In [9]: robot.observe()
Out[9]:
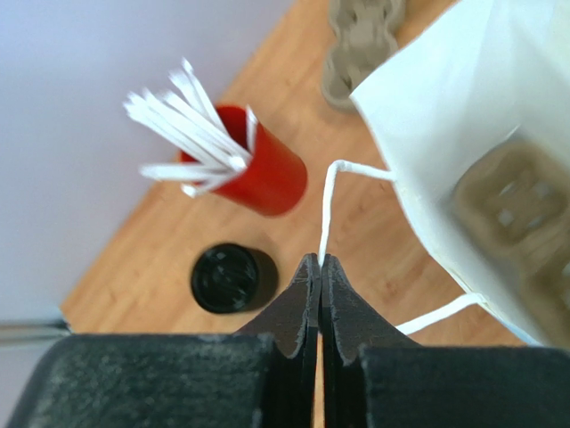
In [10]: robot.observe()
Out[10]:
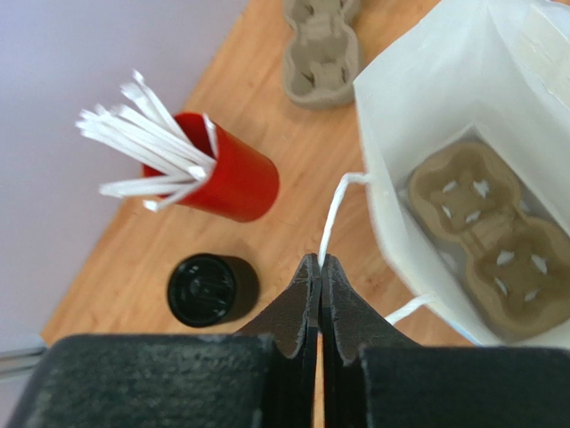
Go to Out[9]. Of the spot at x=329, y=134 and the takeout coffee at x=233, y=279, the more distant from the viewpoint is the spot at x=329, y=134.
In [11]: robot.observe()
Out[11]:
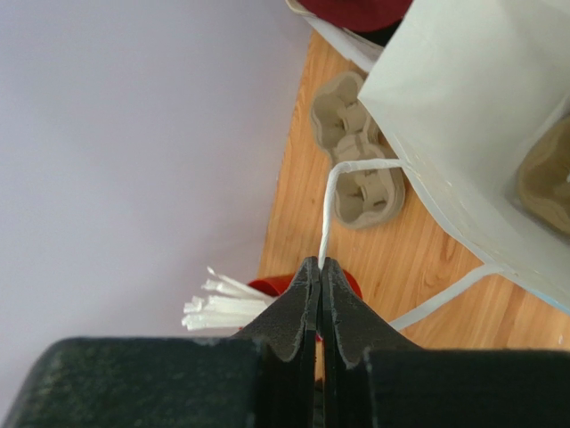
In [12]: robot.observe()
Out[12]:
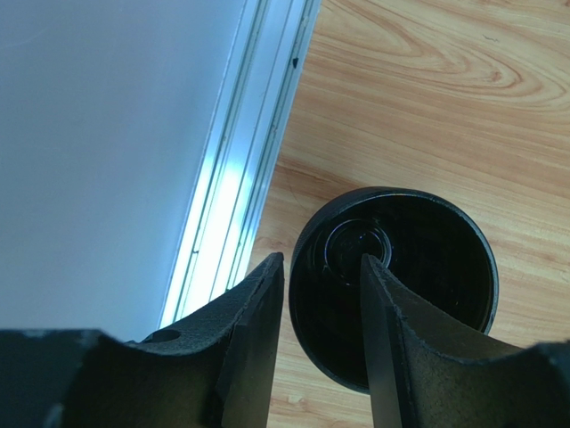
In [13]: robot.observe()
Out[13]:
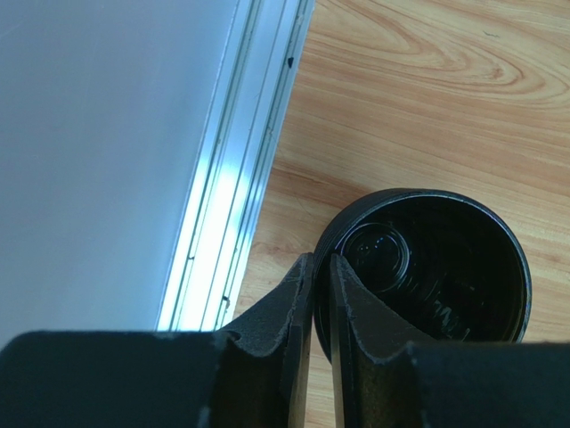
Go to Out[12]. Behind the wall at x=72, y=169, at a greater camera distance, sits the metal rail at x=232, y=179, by 17.0cm.
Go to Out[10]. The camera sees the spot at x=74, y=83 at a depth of 52.3cm.
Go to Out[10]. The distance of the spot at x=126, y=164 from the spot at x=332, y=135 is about 34.1cm.
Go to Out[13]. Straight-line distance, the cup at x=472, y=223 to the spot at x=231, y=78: 22.7cm.
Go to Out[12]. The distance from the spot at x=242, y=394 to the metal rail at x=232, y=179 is 26.0cm.
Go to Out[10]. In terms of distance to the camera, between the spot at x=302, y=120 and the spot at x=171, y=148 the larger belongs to the spot at x=302, y=120.
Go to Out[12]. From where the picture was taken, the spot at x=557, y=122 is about 27.1cm away.
